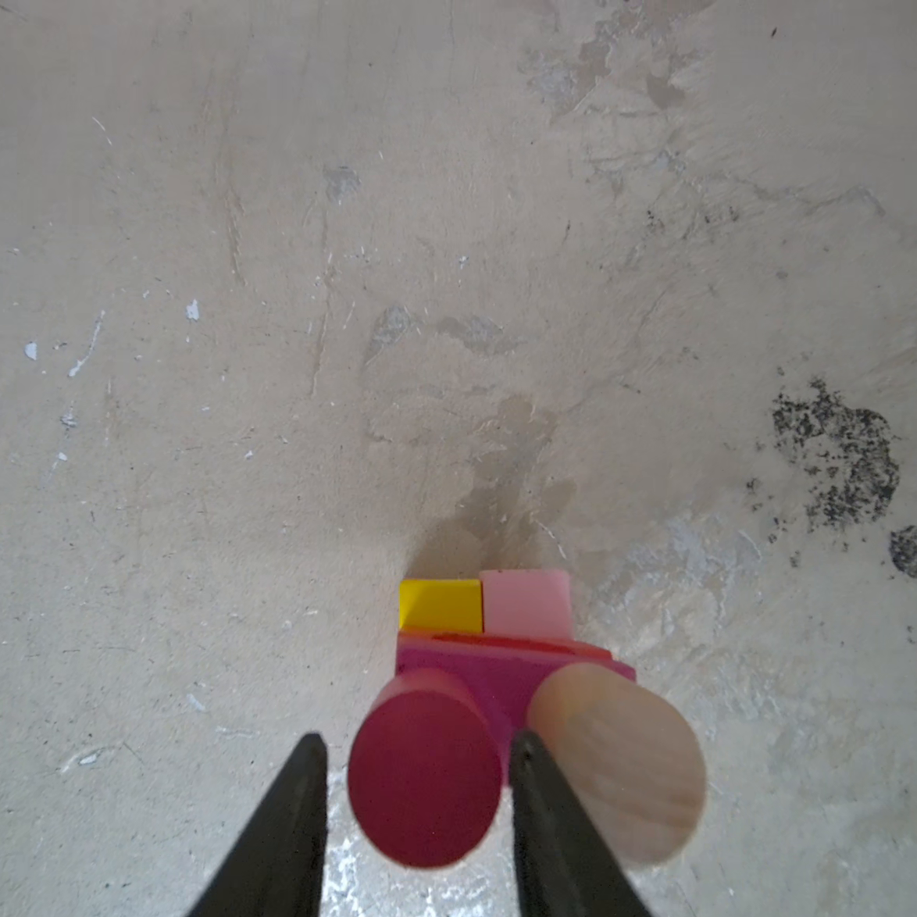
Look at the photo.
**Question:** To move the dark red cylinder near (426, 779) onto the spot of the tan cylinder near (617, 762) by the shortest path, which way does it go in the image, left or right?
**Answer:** right

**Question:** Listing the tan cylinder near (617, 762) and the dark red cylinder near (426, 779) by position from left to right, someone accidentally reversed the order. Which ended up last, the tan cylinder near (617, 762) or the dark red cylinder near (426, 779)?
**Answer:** the dark red cylinder

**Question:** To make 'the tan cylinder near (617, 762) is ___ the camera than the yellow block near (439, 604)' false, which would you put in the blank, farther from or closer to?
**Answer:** farther from

